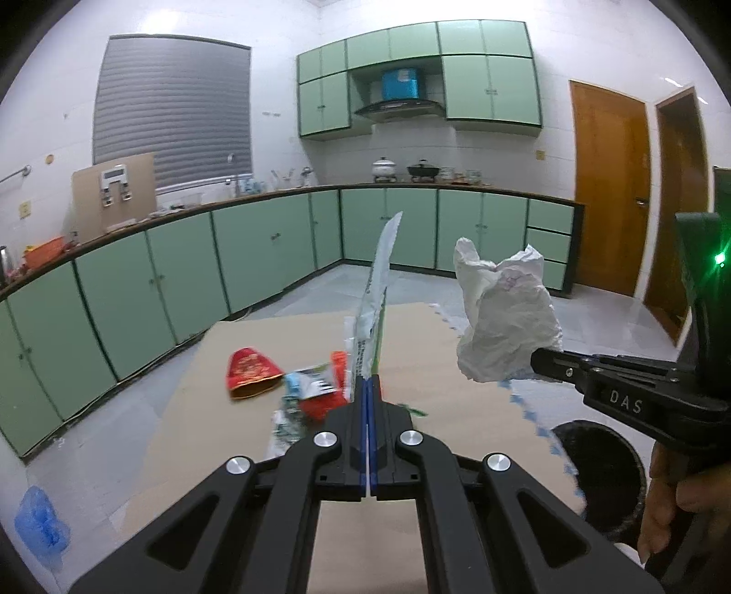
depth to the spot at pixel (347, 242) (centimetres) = 261.7
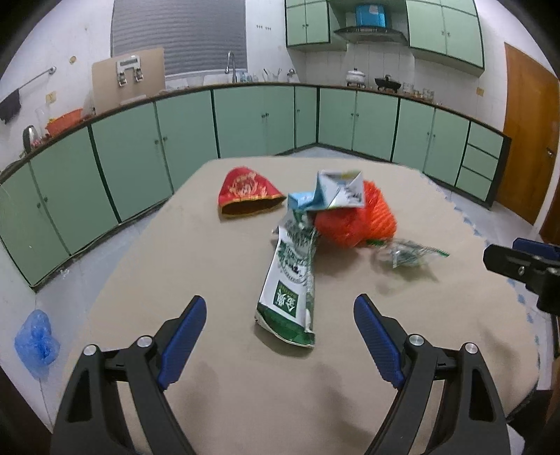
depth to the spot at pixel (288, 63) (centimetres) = 205.0
